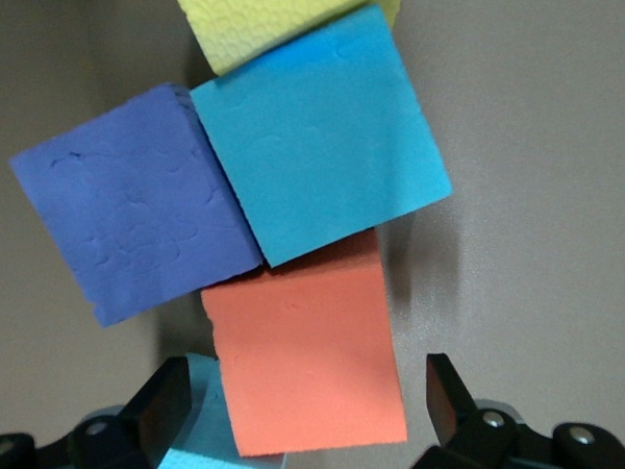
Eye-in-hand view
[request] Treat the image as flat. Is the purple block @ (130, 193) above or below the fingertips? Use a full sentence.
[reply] The purple block @ (130, 193) appears above the fingertips in the image.
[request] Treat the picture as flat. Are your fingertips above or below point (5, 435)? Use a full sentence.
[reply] In the picture, the fingertips are above point (5, 435).
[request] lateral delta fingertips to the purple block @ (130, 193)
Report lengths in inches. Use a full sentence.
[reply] To line the gripper up with the purple block @ (130, 193), it needs to move 2.1 inches to the left.
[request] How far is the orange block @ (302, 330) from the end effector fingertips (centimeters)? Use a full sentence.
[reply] The gap between the jaw tips and the orange block @ (302, 330) is about 4.5 centimeters.
